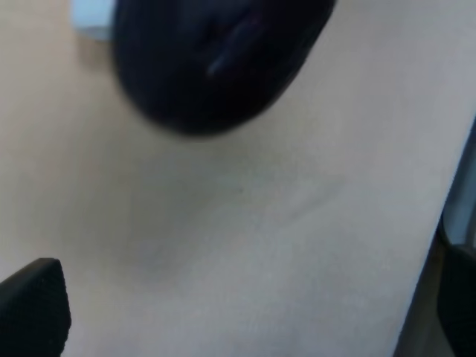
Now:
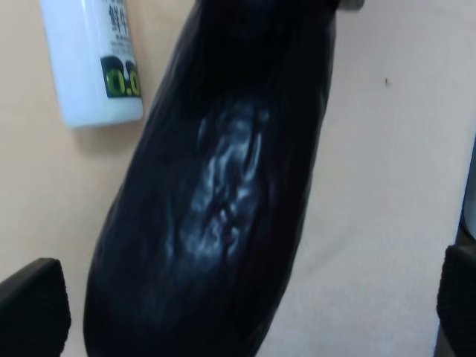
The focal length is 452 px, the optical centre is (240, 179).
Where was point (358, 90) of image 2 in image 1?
[372, 32]
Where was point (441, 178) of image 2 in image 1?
[441, 133]
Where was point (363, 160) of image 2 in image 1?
[365, 105]
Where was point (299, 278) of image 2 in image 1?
[282, 220]
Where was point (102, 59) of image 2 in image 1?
out of view
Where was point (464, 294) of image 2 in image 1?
on the gripper
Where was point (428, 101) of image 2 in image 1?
[439, 52]
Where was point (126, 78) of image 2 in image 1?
out of view
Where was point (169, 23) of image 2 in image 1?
out of view
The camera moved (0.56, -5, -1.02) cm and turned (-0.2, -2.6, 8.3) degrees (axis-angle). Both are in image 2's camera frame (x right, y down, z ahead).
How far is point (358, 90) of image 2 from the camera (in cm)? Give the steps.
Match in image 1: (372, 32)
Lens distortion: small
Corrected for the turn = (372, 32) rotated by (0.2, 2.6, -8.3) degrees = (371, 9)
Disparity in y = 9 - 90 = -81 px
Pixels from centre = 9 - 179 = -170 px
Depth = (focal length · move down - pixels from centre · move ahead) / disparity = (452 · (-5) - (-170) · (-1.02)) / (-81) = (-2260 - 173.4) / (-81) = -2433.4 / (-81) = 30.0 cm
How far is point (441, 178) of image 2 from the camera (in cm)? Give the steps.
Match in image 1: (441, 133)
Lens distortion: small
Corrected for the turn = (441, 133) rotated by (0.2, 2.6, -8.3) degrees = (457, 100)
Disparity in y = 100 - 178 = -78 px
Pixels from centre = 100 - 179 = -79 px
Depth = (focal length · move down - pixels from centre · move ahead) / disparity = (452 · (-5) - (-79) · (-1.02)) / (-78) = (-2260 - 80.58) / (-78) = -2340.58 / (-78) = 30.0 cm
